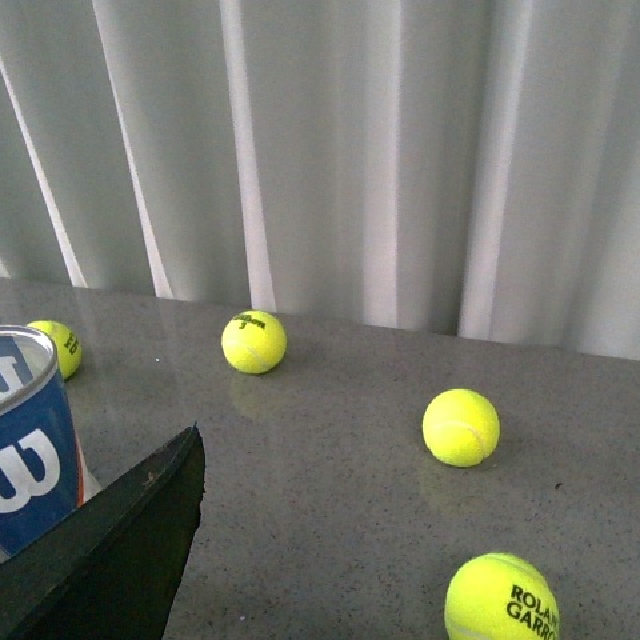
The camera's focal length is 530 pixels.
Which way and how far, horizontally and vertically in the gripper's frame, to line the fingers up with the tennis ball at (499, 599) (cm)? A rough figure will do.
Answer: 6 cm right and 21 cm down.
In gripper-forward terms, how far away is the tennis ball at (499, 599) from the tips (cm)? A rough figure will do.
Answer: ~11 cm.
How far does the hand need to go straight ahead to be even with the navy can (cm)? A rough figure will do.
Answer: ~9 cm.
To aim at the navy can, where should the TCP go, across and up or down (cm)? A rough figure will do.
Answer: 16 cm left and 10 cm down.
